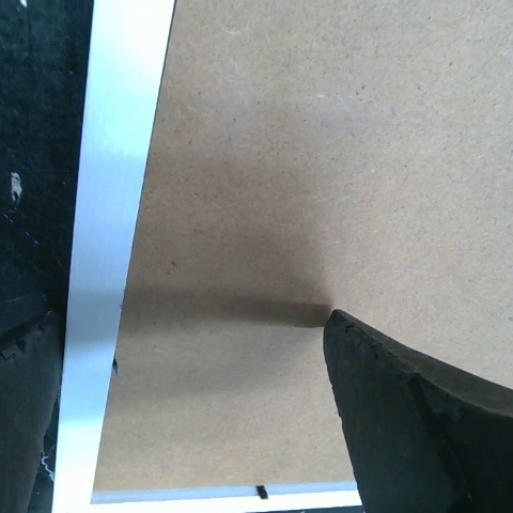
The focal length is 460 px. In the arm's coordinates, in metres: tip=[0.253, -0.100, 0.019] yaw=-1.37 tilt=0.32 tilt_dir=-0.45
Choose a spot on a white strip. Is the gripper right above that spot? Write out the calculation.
White strip: pixel (129, 26)
Spot straight below the gripper: (194, 313)
Gap right in the picture ≈ -0.014 m
Gap up in the picture ≈ 0.085 m
Picture right, in the arm's axes = (cos(yaw), sin(yaw)) = (cos(-1.37), sin(-1.37)) = (0.199, -0.980)
Picture up, in the arm's axes = (-sin(yaw), cos(yaw)) = (0.980, 0.199)
Move = gap right × picture right + gap up × picture up = -0.014 × (0.199, -0.980) + 0.085 × (0.980, 0.199) = (0.081, 0.031) m
Target = tip + move = (0.253, -0.100) + (0.081, 0.031) = (0.334, -0.069) m
Length of the move = √(0.081² + 0.031²) = 0.087 m
Lined up (within 0.02 m)? 0.087 ≥ 0.02, so no
